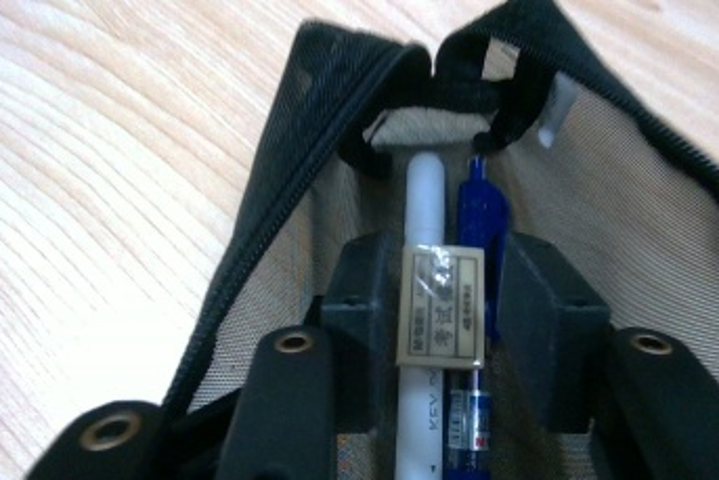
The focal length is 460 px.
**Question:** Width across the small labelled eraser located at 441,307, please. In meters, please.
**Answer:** approximately 0.018 meters

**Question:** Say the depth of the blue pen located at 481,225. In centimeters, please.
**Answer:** approximately 12.7 centimeters

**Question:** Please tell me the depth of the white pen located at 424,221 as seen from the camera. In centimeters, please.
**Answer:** approximately 12.4 centimeters

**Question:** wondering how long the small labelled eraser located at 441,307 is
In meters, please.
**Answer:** approximately 0.028 meters

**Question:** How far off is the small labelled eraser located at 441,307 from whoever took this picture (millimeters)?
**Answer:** approximately 98 millimeters

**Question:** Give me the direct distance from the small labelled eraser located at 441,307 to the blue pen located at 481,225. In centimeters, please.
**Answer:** approximately 3.7 centimeters

